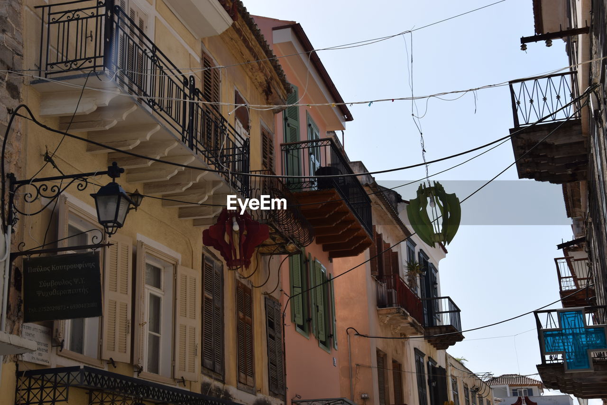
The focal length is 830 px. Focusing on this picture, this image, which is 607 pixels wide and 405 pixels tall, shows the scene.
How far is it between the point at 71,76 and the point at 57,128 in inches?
29.2

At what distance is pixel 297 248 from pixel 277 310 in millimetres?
1431

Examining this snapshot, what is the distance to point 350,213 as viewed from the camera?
55.0ft

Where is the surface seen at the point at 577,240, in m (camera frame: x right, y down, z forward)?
(6.90, 0.97, 20.94)

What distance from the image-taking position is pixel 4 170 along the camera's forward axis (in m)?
7.31

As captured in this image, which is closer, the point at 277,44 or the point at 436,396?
the point at 277,44

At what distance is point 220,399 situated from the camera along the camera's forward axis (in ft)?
33.3

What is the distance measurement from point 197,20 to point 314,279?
6806 mm

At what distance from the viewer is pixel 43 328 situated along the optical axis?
7535 millimetres

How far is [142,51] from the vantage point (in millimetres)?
9805

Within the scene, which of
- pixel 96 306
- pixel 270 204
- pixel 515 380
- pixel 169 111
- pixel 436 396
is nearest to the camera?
pixel 96 306

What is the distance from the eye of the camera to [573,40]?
14.8 m

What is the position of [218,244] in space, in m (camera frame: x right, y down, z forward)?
(-1.06, 0.52, 10.38)

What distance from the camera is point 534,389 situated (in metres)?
60.8

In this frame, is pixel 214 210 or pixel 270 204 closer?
pixel 214 210

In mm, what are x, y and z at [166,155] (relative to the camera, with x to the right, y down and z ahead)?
(-1570, -544, 9555)

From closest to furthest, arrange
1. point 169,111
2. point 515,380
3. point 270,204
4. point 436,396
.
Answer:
point 169,111 → point 270,204 → point 436,396 → point 515,380

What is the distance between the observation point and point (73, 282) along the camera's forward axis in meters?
7.10

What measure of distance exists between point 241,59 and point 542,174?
5.47 meters

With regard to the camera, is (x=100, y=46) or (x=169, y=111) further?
(x=169, y=111)

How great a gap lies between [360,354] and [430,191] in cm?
1201

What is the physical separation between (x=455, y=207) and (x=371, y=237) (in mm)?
9616

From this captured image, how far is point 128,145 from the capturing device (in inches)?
354
